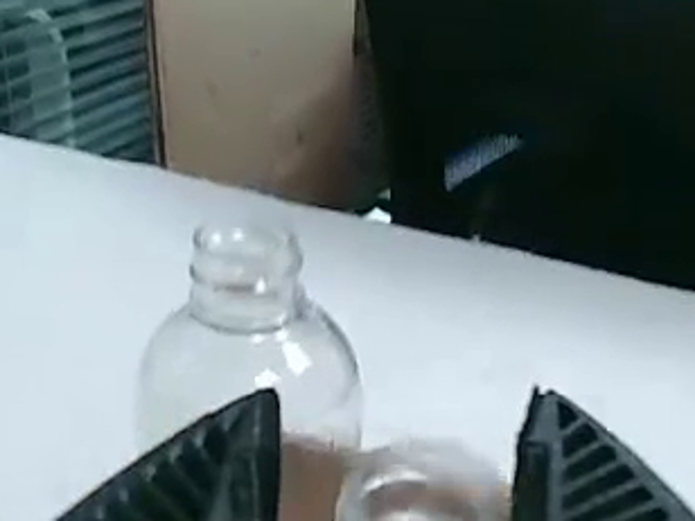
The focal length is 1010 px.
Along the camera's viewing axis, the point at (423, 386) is 350 mm out.
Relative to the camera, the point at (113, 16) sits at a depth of 1161 mm.
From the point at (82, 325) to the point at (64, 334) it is 9 mm.
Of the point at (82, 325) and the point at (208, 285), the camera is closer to the point at (208, 285).
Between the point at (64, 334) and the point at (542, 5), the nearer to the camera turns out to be the point at (64, 334).
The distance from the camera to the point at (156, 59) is 1092 mm.
